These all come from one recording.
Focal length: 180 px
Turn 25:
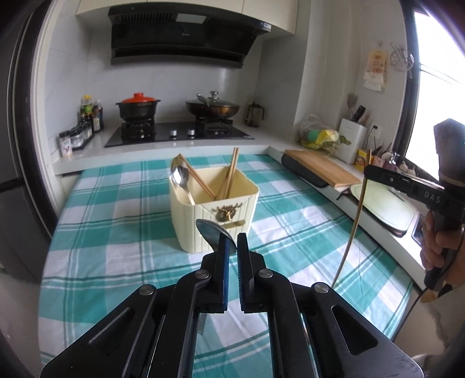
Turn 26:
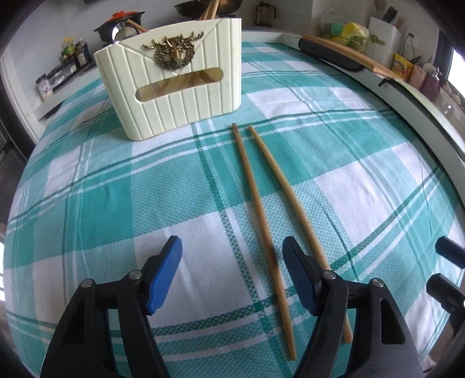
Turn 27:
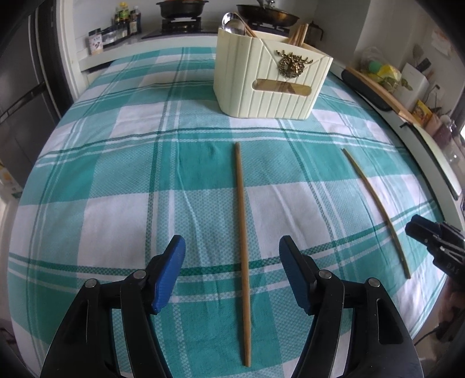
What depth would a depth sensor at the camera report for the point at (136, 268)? 127mm.
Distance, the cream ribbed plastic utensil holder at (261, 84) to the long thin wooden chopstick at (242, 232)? 192mm.
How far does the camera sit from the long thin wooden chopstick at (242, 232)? 157mm.
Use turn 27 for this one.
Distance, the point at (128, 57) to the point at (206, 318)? 740mm.
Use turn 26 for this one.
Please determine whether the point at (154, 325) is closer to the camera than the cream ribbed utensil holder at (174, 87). Yes.
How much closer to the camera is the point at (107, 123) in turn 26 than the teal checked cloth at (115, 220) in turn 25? 153mm.
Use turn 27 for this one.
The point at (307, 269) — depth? 79mm.
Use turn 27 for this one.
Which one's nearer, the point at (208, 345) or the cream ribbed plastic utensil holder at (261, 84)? The point at (208, 345).
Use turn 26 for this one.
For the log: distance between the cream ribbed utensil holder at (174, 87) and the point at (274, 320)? 227mm.
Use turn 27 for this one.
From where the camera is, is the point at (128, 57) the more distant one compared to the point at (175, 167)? Yes.
